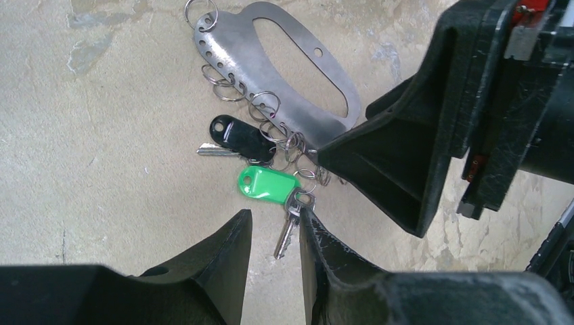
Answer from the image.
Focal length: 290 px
What's the z-distance of pixel (271, 127) from the camera? Use mm.
Answer: About 214 millimeters.
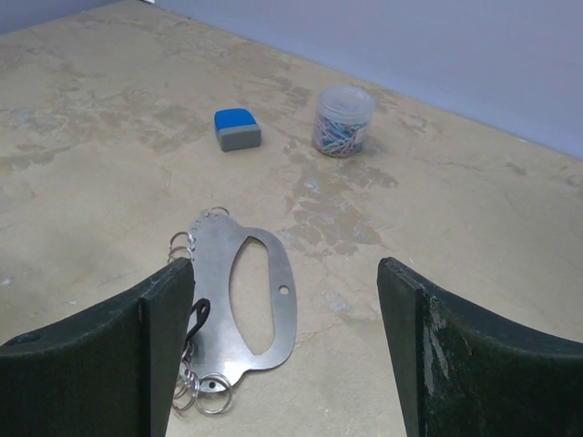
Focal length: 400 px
What's the z-distance of pixel (541, 305) from the camera? Use mm.
Answer: About 310 millimeters.
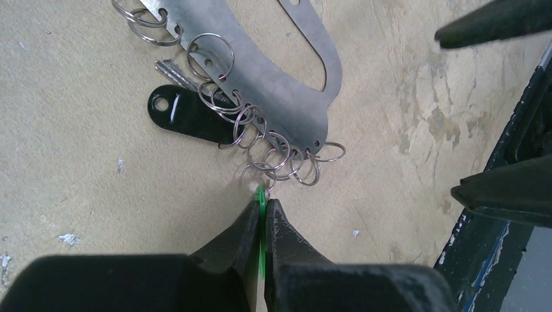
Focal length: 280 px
What's the z-distance of pixel (388, 88) from the camera? Use mm.
Answer: About 208 millimeters.
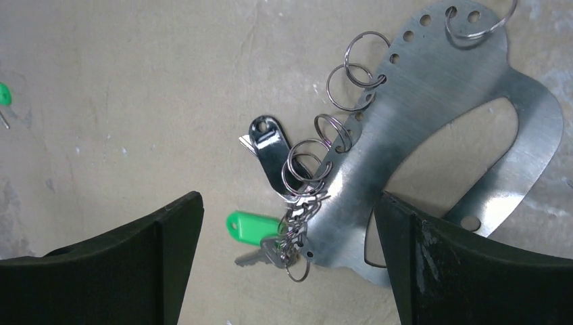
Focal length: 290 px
What's the z-distance of pixel (542, 286) from the camera? Use mm.
Answer: About 51 millimeters.
